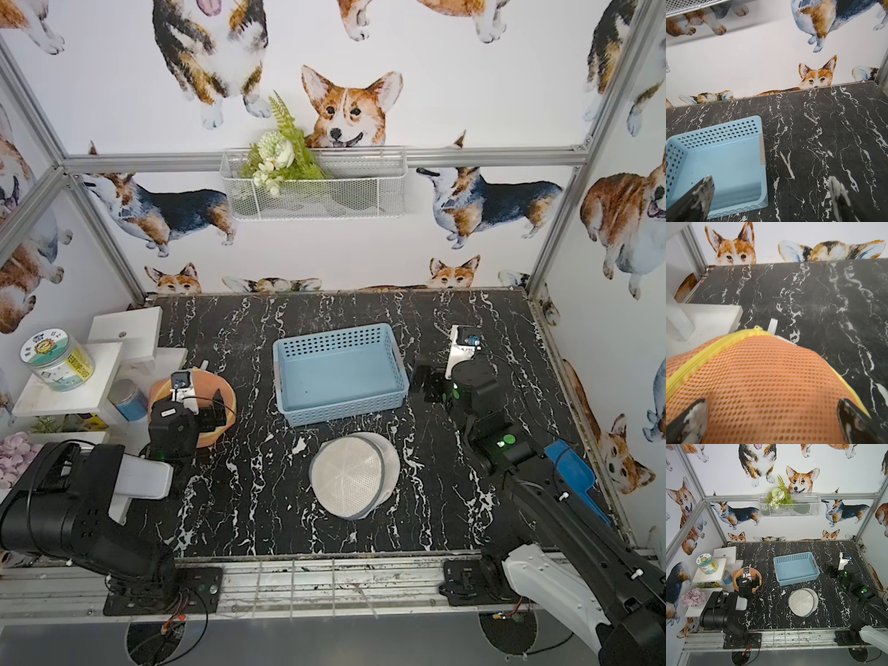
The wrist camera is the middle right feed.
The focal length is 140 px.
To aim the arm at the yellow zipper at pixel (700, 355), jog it 64 mm to the left and 14 mm up.
